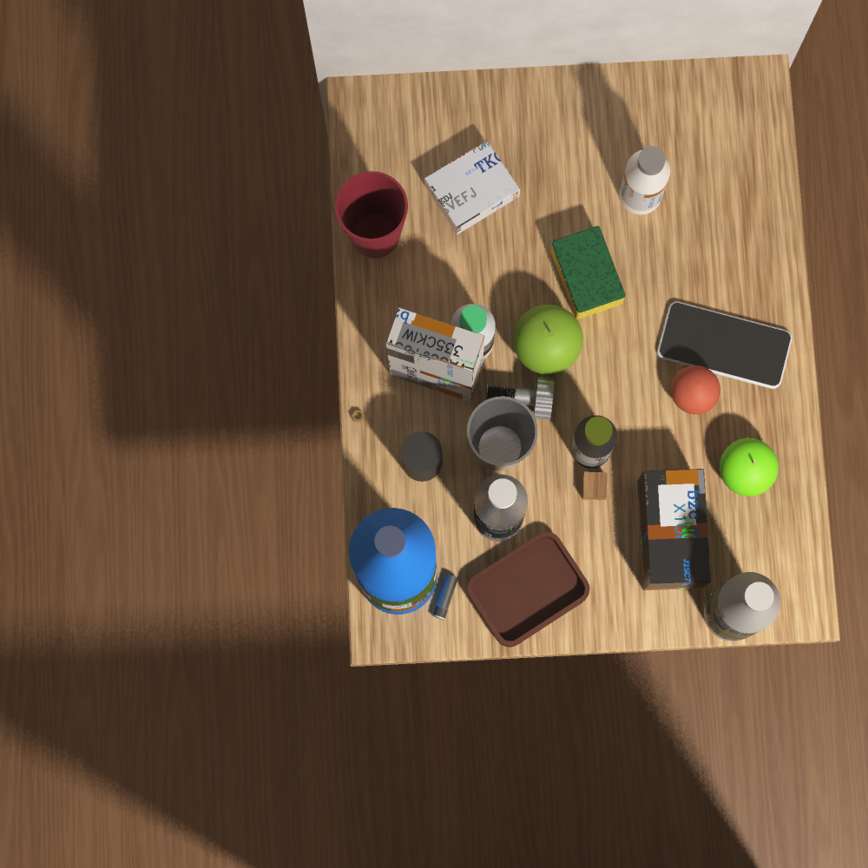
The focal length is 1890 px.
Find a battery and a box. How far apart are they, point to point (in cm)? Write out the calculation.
Battery: pixel (445, 596), depth ≈ 212.8 cm
Box: pixel (435, 354), depth ≈ 202.2 cm
Difference in the image plane ≈ 26.8 cm
Depth difference = 212.8 - 202.2 = 10.6 cm
Straight-line distance = √(difference in the image plane² + depth difference²) = √(26.8² + 10.6²) = 28.8 cm
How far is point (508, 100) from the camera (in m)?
2.250
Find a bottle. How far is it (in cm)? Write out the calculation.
Location: (499, 507)
Opposite edges: (475, 501), (524, 514)
Apparent size = √((524 - 475)² + (514 - 501)²) = 51 px
True size ≈ 5.4 cm
Distance = focal length · true size / apparent size = 1890 · 5.4 / 51 = 200.1 cm
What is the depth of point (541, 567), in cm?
214.4
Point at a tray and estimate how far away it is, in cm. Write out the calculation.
Location: (528, 589)
Opposite edges: (482, 618), (573, 560)
Apparent size = √((573 - 482)² + (618 - 560)²) = 108 px
True size ≈ 12.3 cm
Distance = focal length · true size / apparent size = 1890 · 12.3 / 108 = 215.2 cm
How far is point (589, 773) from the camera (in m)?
2.703
